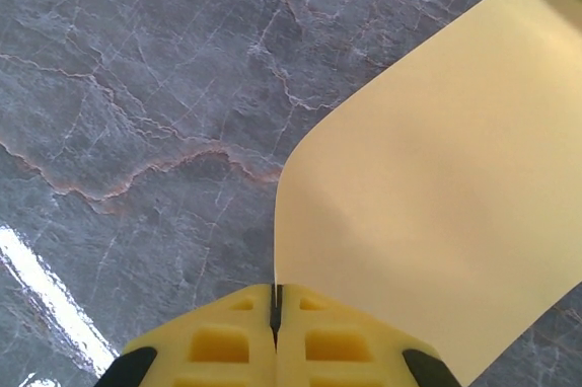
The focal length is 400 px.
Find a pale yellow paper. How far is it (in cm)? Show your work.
Location: (439, 204)
Endpoints: (379, 75), (571, 287)
Size in pixels = sqrt((571 - 379)^2 + (287 - 75)^2) = 286 px
True size ≈ 9.8 cm
Depth = focal length * true size / size in pixels = 400 * 9.8 / 286 = 13.7 cm
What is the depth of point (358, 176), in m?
0.14
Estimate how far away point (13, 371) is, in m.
0.12
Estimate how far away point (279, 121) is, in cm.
14.4
